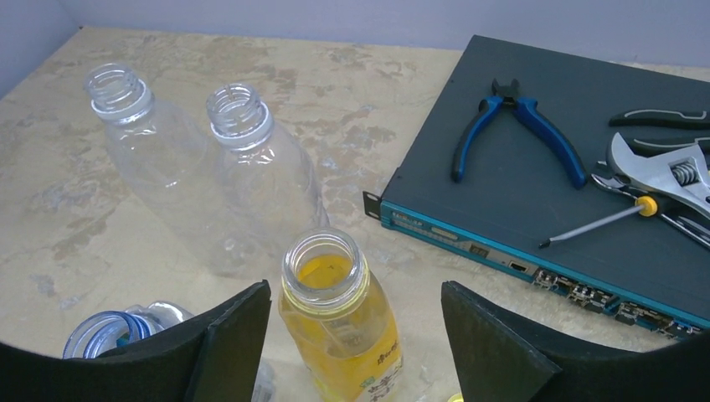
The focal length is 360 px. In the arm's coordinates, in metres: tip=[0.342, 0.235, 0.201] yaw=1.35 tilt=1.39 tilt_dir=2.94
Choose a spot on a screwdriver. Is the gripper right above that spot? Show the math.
Screwdriver: pixel (651, 204)
Going straight down, the gripper lands at: (355, 294)
Gap right in the picture ≈ 0.230 m
Gap up in the picture ≈ 0.115 m
Picture right, in the arm's axes = (cos(yaw), sin(yaw)) = (cos(1.35), sin(1.35)) = (0.219, 0.976)
Picture up, in the arm's axes = (-sin(yaw), cos(yaw)) = (-0.976, 0.219)
Move = gap right · picture right + gap up · picture up = 0.230 · (0.219, 0.976) + 0.115 · (-0.976, 0.219) = (-0.062, 0.250) m
New position = tip + move = (0.342, 0.235) + (-0.062, 0.250) = (0.280, 0.485) m
Length of the move = √((-0.062)² + 0.250²) = 0.258 m
Lined up (within 0.02 m)? 0.258 ≥ 0.02, so no
